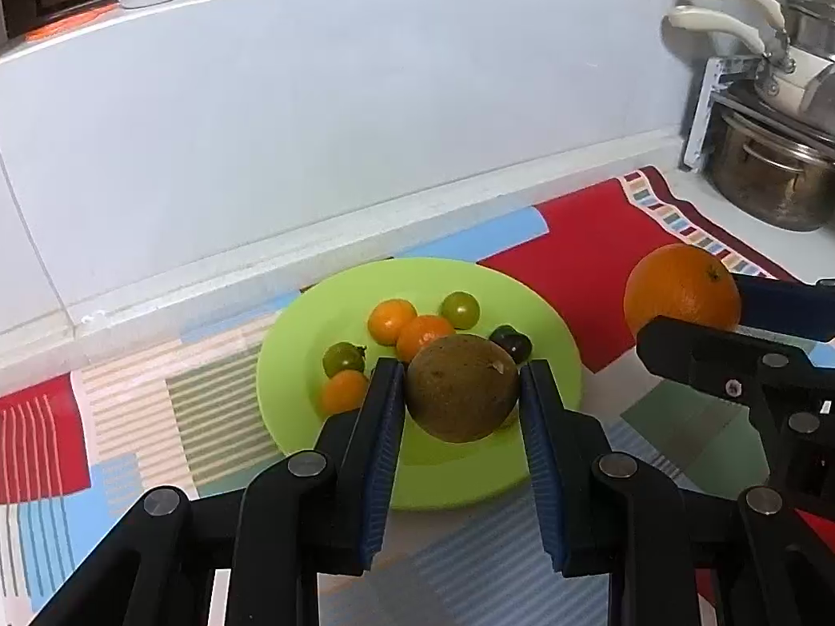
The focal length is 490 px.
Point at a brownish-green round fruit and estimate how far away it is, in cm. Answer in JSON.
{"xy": [460, 385], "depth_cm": 10.8}
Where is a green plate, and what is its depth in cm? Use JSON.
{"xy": [437, 472], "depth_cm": 25.9}
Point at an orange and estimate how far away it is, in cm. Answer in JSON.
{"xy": [677, 281], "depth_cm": 14.1}
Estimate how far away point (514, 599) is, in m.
0.207
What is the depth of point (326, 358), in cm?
30.8
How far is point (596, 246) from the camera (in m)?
0.462
